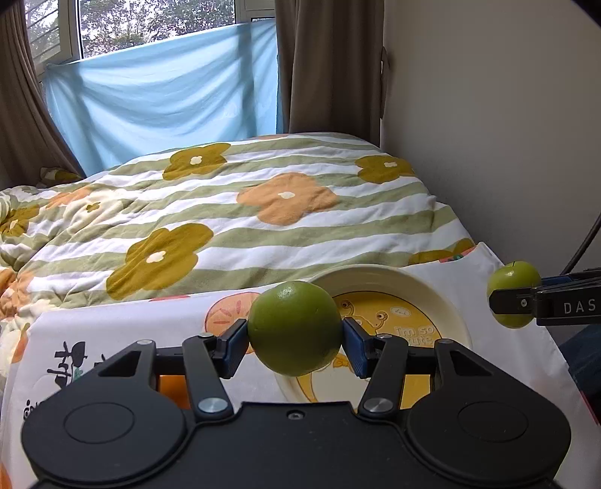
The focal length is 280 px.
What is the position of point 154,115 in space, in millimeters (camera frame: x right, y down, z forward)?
(-743, -764, 1196)

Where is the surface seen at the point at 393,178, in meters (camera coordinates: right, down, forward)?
(0.328, -0.275, 0.872)

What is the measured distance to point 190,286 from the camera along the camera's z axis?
557 mm

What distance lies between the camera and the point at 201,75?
114.0cm

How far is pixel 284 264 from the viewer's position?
0.626 metres

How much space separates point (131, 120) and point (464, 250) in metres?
1.585

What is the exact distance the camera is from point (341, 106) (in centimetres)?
127.2

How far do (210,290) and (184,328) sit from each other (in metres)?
0.268

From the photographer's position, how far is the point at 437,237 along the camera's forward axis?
66.6cm

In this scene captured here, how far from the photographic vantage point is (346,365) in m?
0.258

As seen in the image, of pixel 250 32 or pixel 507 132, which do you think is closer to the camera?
pixel 507 132

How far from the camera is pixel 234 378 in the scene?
0.253 meters

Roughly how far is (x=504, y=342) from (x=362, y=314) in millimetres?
191

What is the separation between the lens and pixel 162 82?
1097 millimetres

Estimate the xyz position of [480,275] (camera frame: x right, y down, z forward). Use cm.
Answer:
(26.2, 2.0, 33.4)

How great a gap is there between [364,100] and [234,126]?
706 mm

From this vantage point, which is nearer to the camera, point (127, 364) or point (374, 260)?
point (127, 364)

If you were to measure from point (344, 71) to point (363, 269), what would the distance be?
1.268m

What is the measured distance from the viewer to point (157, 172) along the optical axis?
990 mm

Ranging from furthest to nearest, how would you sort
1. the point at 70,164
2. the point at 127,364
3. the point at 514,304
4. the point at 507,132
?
the point at 70,164 > the point at 507,132 > the point at 514,304 > the point at 127,364

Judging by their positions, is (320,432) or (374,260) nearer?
(320,432)

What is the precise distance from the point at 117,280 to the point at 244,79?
1183mm

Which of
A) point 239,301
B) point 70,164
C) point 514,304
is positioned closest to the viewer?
point 514,304
